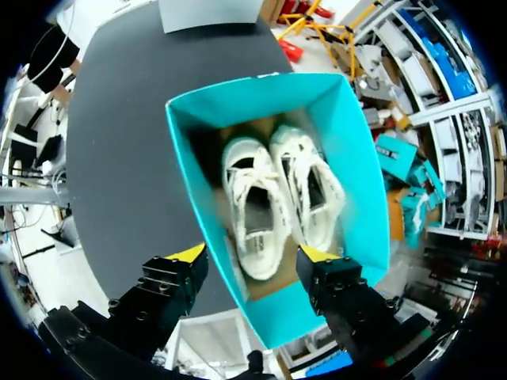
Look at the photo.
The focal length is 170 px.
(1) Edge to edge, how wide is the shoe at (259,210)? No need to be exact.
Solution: approximately 3 inches
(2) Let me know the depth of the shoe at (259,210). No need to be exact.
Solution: approximately 11 inches
